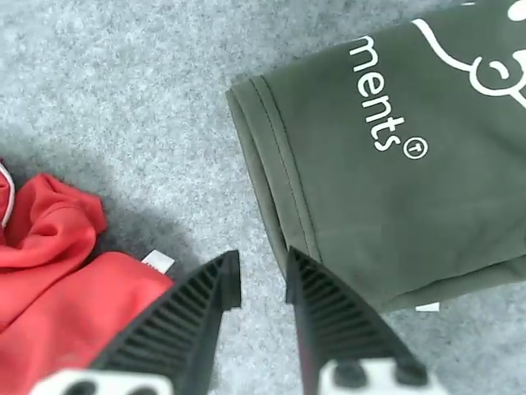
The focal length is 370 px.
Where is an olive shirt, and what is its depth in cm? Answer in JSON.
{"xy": [394, 206], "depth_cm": 22.2}
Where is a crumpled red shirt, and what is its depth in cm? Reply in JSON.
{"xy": [57, 280], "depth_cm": 18.8}
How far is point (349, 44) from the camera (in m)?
0.203
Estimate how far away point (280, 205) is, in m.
0.224
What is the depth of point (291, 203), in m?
0.225
